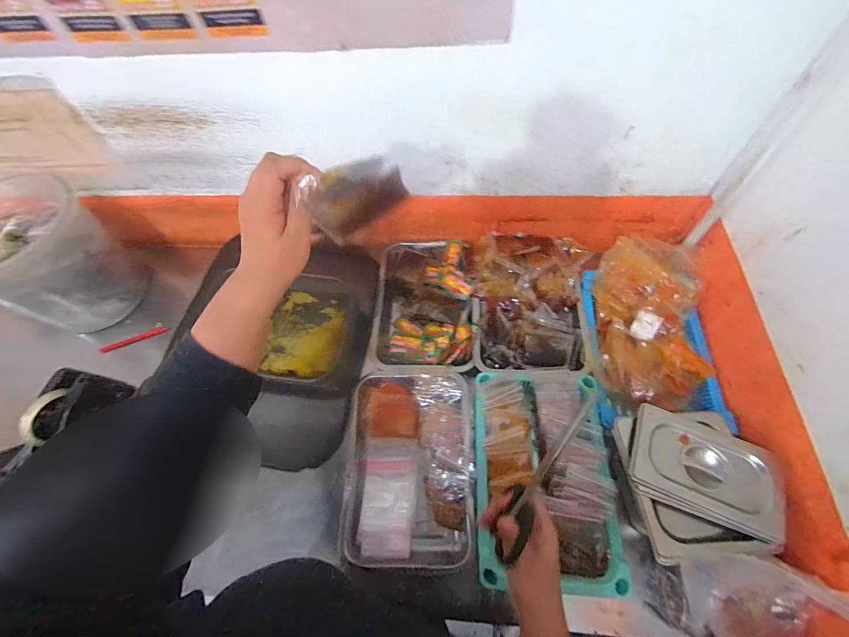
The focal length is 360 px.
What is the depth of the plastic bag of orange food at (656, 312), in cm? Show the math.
Endpoints: (634, 236), (634, 409)
Physical span ≈ 30.1 cm
Span in the image = 409 − 236 = 173 px
Depth = focal length × physical span / span in the image = 360 × 30.1 / 173 = 62.6 cm
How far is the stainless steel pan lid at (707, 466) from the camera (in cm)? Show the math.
Endpoints: (633, 441), (785, 502)
Physical span ≈ 21.6 cm
Span in the image = √((785 − 633)² + (502 − 441)²) = 164 px
Depth = focal length × physical span / span in the image = 360 × 21.6 / 164 = 47.4 cm
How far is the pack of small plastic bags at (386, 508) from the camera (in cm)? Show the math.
Endpoints: (394, 455), (381, 561)
Physical span ≈ 16.8 cm
Span in the image = √((394 − 381)² + (561 − 455)²) = 107 px
Depth = focal length × physical span / span in the image = 360 × 16.8 / 107 = 56.5 cm
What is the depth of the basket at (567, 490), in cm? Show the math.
Endpoints: (554, 372), (563, 594)
Physical span ≈ 34.7 cm
Span in the image = √((563 − 554)² + (594 − 372)²) = 222 px
Depth = focal length × physical span / span in the image = 360 × 34.7 / 222 = 56.3 cm
